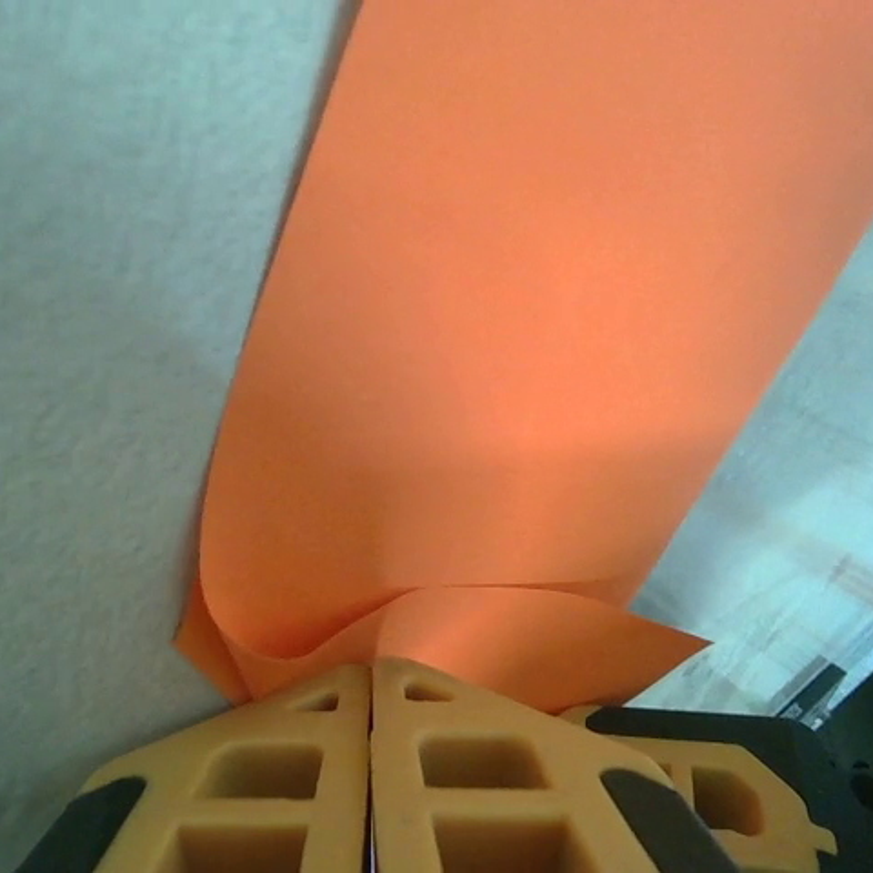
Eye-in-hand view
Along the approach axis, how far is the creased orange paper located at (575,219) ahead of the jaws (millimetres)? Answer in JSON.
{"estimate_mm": 8}
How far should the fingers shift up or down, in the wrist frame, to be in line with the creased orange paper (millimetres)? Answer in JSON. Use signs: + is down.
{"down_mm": -59}
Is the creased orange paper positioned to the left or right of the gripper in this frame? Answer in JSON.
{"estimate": "right"}
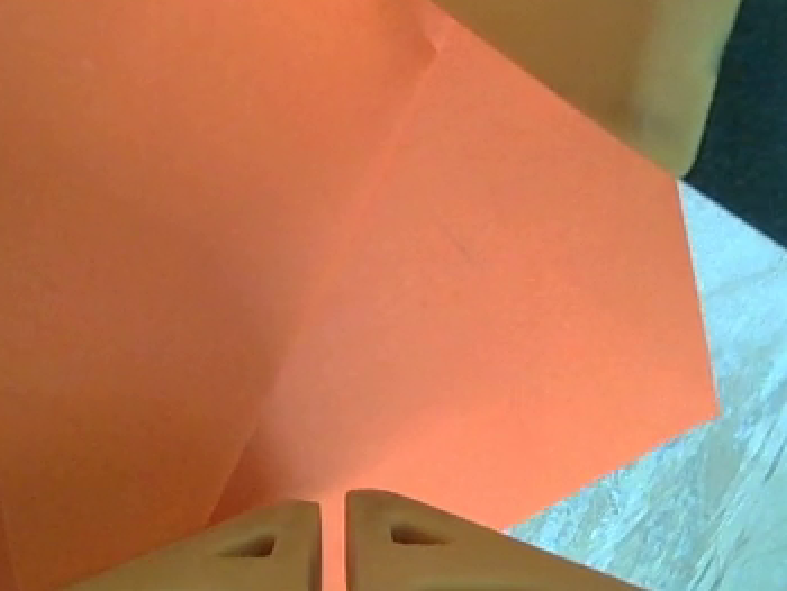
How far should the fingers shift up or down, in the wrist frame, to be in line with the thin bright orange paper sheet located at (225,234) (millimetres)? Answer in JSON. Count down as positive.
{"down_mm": -37}
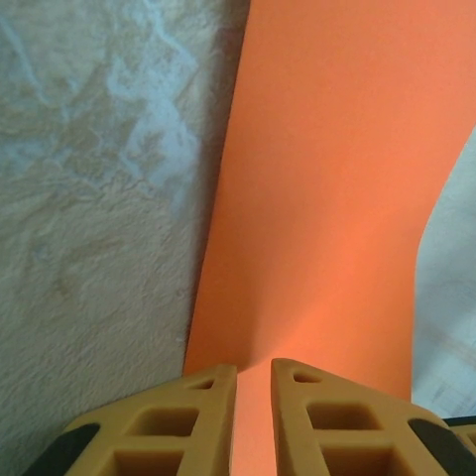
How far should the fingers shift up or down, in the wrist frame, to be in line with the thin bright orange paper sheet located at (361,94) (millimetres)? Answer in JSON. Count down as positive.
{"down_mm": -63}
